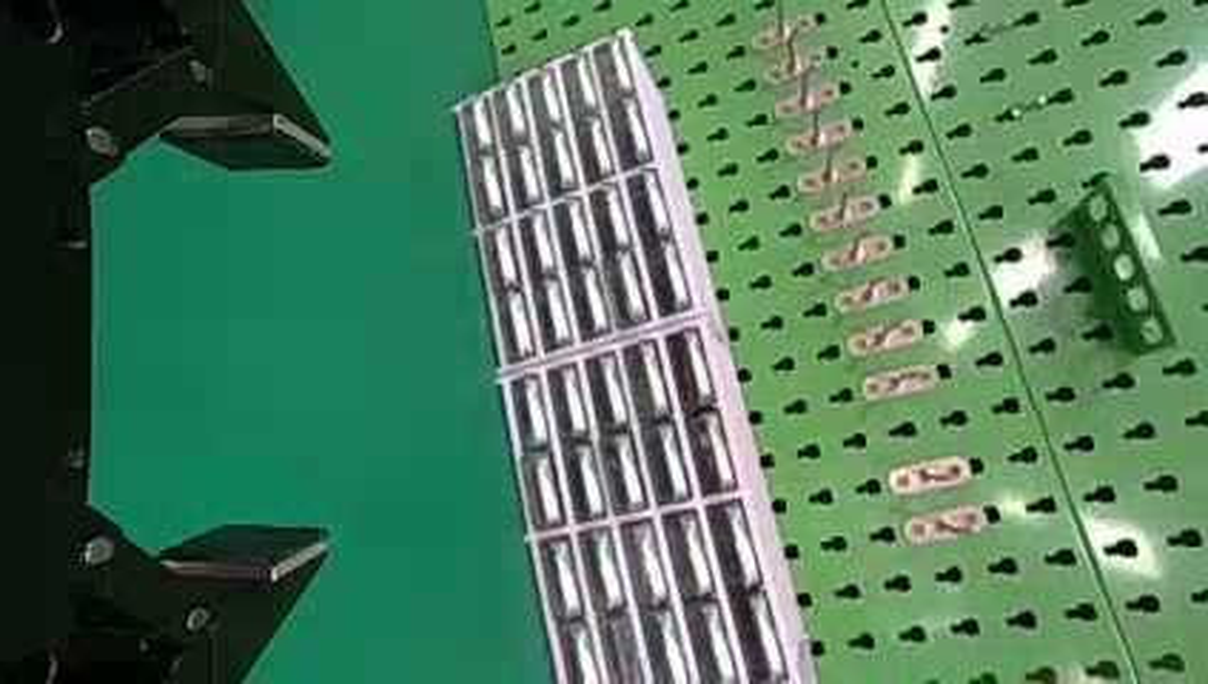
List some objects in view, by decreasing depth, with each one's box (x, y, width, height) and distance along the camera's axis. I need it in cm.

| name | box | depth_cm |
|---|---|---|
| green perforated metal panel | [487, 0, 721, 684] | 62.8 |
| green terminal block | [1071, 177, 106, 176] | 56.8 |

